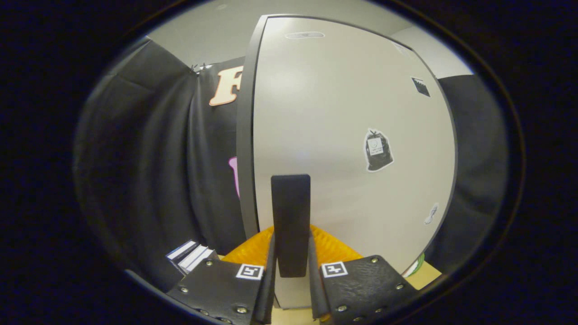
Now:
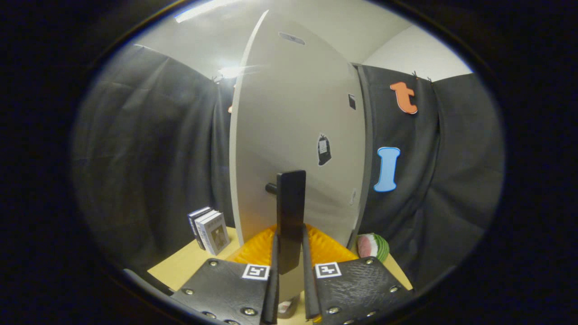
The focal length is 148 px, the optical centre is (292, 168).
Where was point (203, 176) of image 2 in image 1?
[179, 187]
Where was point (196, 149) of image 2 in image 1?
[168, 151]
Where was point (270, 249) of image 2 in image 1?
on the gripper
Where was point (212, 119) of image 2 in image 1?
[188, 113]
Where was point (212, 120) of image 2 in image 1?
[188, 114]
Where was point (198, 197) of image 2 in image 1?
[177, 214]
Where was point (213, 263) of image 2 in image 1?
on the gripper
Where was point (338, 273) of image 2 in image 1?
on the gripper
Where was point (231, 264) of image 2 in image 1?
on the gripper
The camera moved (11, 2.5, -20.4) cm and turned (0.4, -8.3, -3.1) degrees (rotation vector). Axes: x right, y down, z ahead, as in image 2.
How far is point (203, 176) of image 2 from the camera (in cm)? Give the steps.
Same point in image 1: (179, 187)
Lens distortion: too large to triangulate
Estimated depth ≈ 94.4 cm
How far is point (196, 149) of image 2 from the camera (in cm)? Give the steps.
Same point in image 1: (168, 151)
Lens distortion: too large to triangulate
Estimated depth ≈ 86.2 cm
